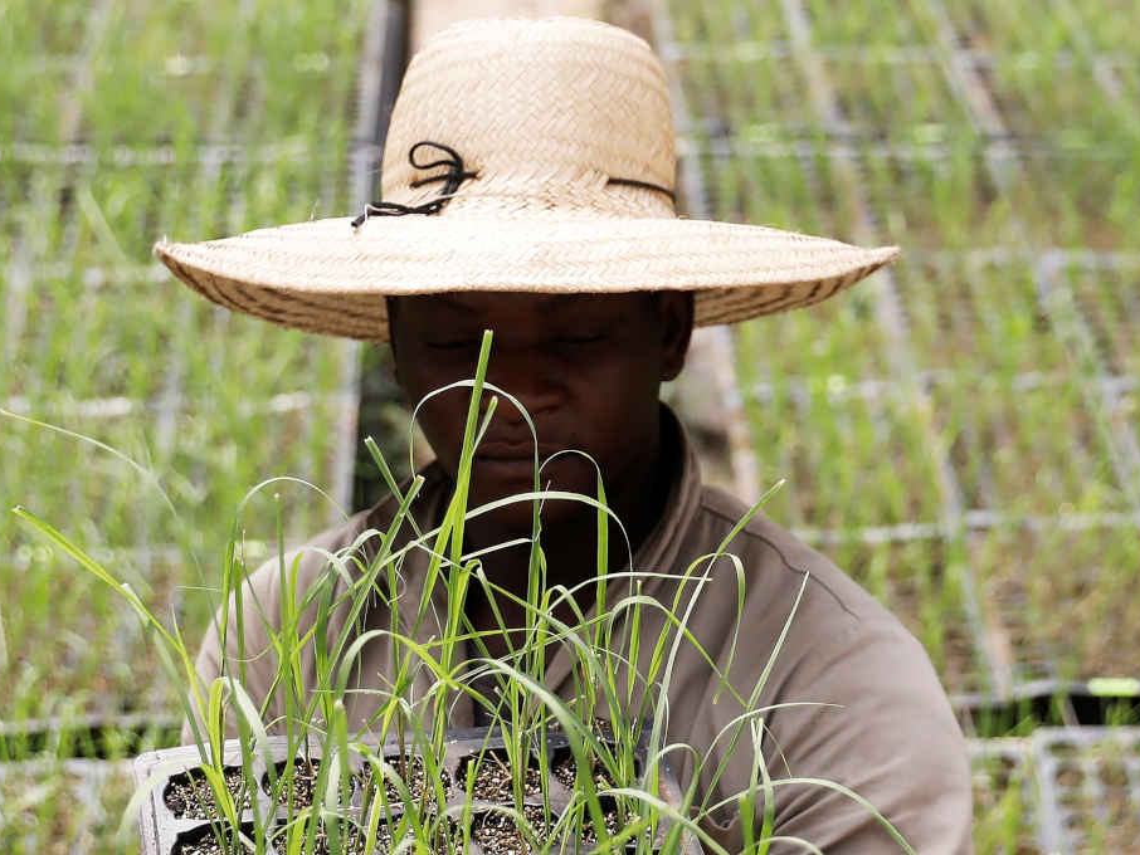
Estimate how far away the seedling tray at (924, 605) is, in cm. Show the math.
Edge pixels: (858, 543), (995, 693)
True span ~ 31.9 cm
Span in the image = sqrt((995 - 858)**2 + (693 - 543)**2) = 203 px
Focal length ~ 1500 px
Depth = focal length * true span / span in the image = 1500 * 31.9 / 203 = 235.7 cm
